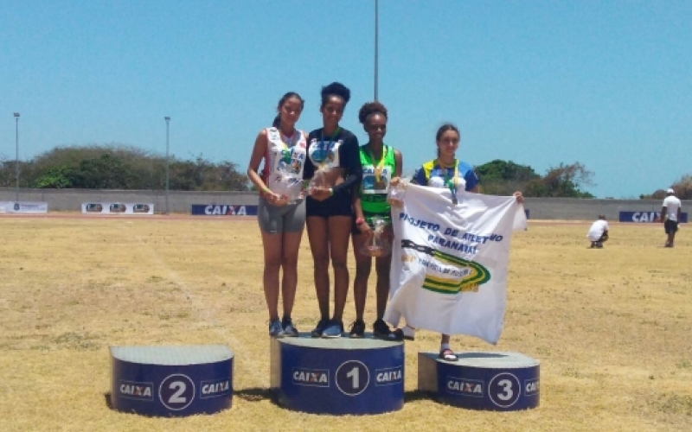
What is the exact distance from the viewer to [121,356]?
259 inches

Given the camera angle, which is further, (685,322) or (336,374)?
(685,322)

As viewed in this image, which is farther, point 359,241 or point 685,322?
point 685,322

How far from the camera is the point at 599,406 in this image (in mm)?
7000

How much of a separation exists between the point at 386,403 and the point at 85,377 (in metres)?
2.83

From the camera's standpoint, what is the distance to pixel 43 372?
7871 mm

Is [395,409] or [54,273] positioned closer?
[395,409]

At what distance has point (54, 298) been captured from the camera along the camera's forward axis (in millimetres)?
12984

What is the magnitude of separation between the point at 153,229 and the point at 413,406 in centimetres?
2950

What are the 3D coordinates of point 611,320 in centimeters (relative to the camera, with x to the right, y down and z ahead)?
(353, 139, 1167)

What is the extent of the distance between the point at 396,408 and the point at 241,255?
15.5m

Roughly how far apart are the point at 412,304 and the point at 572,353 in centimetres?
296

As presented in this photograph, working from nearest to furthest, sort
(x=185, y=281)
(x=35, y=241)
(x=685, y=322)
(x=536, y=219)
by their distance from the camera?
(x=685, y=322) < (x=185, y=281) < (x=35, y=241) < (x=536, y=219)

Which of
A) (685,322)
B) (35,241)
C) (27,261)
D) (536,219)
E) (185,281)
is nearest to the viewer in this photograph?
(685,322)

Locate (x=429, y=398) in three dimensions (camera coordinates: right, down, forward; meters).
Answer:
(0.68, 1.48, 7.12)

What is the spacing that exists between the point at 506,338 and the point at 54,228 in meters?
27.6

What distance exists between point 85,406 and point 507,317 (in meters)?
6.60

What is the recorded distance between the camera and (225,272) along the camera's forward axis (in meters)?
17.4

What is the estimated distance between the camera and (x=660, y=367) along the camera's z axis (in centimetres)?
865

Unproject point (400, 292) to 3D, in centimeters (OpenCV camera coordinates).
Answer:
(45, 62, 714)

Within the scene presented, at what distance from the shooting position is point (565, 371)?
8453mm

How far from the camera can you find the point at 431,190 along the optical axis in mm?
7168

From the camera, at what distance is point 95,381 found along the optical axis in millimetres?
7551
